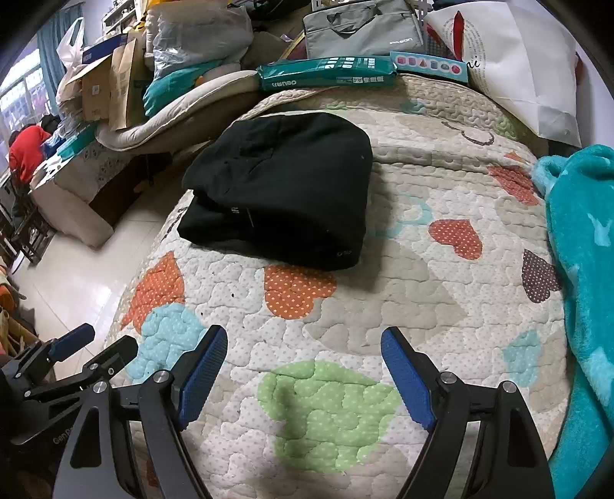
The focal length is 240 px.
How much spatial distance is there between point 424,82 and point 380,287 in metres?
0.528

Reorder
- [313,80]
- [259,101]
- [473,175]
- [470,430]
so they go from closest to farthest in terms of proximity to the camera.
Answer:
1. [470,430]
2. [473,175]
3. [313,80]
4. [259,101]

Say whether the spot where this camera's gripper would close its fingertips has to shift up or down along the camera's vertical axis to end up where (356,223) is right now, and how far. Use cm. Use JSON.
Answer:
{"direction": "up", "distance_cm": 6.6}

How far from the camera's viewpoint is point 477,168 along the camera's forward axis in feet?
0.794

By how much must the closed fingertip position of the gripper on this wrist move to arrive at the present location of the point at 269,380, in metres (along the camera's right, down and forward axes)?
(-0.024, 0.043, 0.017)

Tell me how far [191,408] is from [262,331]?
0.342ft

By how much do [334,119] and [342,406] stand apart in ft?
0.849

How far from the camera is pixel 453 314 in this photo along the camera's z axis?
16.0 centimetres

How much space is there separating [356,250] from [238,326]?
0.105 meters

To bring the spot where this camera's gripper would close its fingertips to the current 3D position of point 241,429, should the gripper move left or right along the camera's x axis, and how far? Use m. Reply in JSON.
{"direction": "left", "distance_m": 0.042}

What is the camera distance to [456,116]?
36.6 cm

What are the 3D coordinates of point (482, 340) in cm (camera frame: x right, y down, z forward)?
(14.2, 6.0, 14.0)

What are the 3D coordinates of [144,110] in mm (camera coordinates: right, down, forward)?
(-508, -491, 503)

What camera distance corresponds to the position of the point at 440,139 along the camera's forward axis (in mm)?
307

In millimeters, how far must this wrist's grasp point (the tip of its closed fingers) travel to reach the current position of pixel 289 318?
46

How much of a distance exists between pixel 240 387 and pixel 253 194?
13.6 centimetres

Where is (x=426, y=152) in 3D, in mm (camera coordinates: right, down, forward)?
(163, -147, 256)

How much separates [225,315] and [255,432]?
0.305ft

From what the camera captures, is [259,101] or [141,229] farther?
[141,229]

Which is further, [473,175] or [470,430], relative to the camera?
[473,175]

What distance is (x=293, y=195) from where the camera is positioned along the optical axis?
0.154m

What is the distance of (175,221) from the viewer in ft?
0.879

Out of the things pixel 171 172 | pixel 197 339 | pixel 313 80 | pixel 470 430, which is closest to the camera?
pixel 470 430

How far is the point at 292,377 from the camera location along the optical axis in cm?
14.7

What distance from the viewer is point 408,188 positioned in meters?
0.250

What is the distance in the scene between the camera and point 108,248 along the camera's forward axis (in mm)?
788

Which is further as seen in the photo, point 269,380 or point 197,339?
point 197,339
